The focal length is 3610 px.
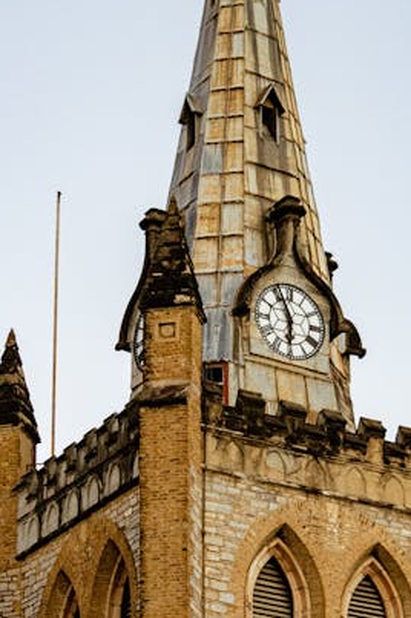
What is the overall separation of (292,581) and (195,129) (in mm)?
10728

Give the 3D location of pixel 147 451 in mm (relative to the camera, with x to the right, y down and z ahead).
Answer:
(-982, 2435, 61651)

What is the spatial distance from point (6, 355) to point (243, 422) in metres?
7.03

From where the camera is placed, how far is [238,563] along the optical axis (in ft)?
205

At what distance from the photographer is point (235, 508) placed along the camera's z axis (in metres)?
62.8

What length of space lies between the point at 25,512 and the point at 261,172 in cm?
801

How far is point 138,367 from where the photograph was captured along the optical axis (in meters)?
66.7

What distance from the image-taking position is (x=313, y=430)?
64223mm

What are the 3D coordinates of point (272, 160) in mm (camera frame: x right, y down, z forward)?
(1280, -2854, 69241)

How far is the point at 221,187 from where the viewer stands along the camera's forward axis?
68571 mm

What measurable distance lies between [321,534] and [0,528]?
6940 millimetres

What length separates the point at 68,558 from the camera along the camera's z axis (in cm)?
6474

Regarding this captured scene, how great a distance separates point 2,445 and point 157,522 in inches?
289

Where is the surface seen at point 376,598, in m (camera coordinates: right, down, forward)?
(3.05, 5.17, 64.32)

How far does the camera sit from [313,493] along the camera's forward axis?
6375cm

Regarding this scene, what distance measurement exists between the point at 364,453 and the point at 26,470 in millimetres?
6927

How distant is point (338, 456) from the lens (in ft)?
211

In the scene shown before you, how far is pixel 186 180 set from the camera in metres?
69.3
